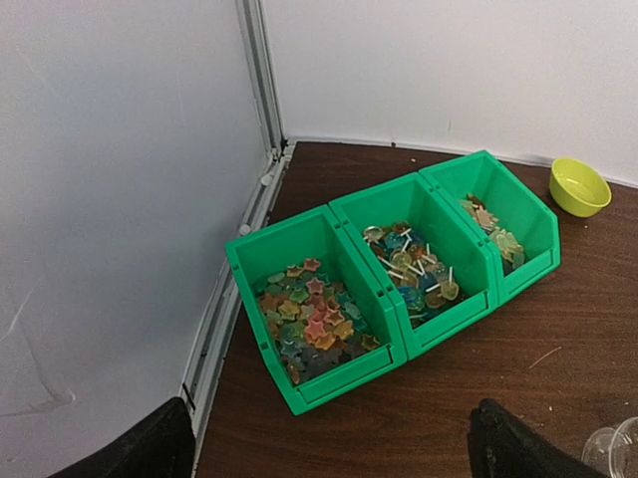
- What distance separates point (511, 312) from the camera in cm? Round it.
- 36 centimeters.
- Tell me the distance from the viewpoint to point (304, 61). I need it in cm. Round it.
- 48 centimeters.
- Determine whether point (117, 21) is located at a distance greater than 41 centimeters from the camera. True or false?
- False.
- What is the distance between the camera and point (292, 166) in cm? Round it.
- 53 centimeters.
